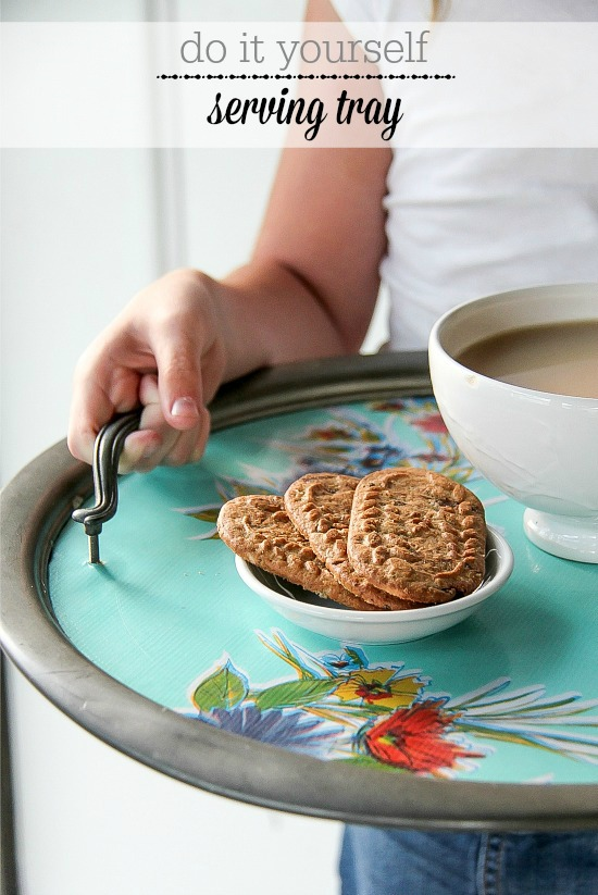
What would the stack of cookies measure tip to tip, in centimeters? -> 9.8
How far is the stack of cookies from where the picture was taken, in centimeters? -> 57.7
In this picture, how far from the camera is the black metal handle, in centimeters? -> 64.9
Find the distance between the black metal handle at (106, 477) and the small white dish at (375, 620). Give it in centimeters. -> 14.9
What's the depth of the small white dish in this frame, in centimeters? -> 55.3
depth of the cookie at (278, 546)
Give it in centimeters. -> 58.7
